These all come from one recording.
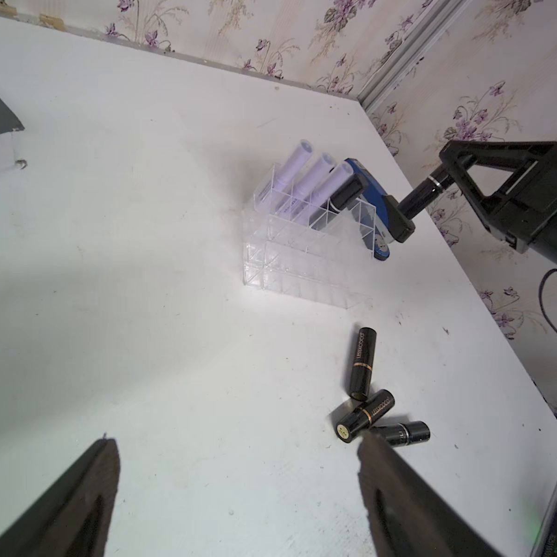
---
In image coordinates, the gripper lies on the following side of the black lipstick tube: left.
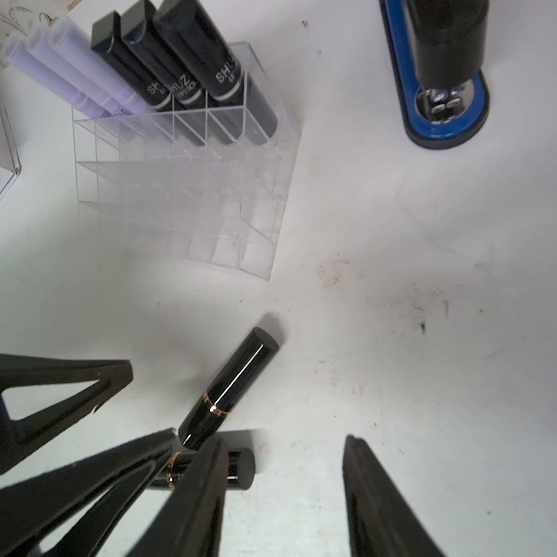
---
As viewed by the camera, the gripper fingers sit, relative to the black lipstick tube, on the right.
